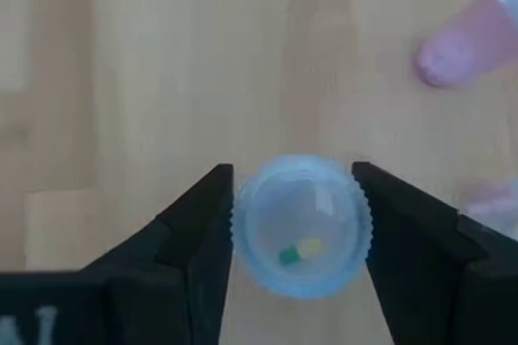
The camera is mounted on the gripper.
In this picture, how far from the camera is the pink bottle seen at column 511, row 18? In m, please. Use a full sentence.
Seen from the camera, the pink bottle seen at column 511, row 18 lies at a depth of 0.120 m.
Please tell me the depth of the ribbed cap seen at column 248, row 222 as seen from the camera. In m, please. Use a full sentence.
From the lens, the ribbed cap seen at column 248, row 222 is about 0.089 m away.
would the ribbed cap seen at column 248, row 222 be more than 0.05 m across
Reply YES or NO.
NO.
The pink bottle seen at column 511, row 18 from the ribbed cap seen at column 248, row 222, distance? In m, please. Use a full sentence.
The straight-line distance between the pink bottle seen at column 511, row 18 and the ribbed cap seen at column 248, row 222 is 0.098 m.
